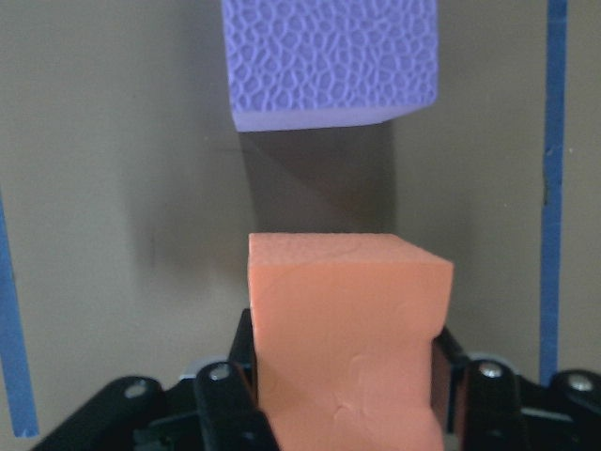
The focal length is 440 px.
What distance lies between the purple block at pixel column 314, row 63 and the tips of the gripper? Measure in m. 0.092
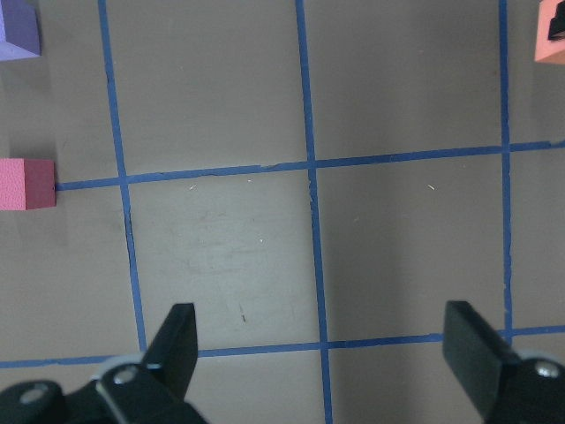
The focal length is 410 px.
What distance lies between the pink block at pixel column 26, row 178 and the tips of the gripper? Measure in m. 0.446
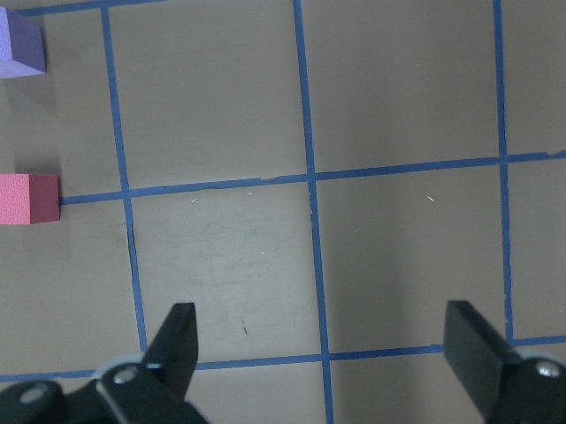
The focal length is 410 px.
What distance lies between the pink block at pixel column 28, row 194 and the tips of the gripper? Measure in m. 0.449
